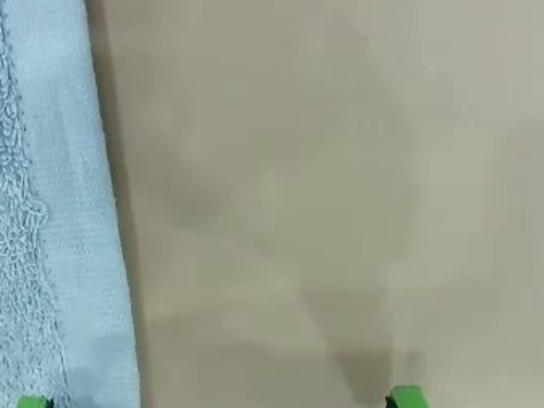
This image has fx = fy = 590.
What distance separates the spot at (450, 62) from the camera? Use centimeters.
About 12.6 cm.
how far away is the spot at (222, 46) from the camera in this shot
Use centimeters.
About 12.2 cm.
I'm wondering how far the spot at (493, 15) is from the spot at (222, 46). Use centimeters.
About 6.1 cm.
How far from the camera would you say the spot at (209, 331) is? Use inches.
About 5.5 in.
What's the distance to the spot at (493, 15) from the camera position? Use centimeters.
About 12.3 cm.
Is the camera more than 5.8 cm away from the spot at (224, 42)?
Yes.
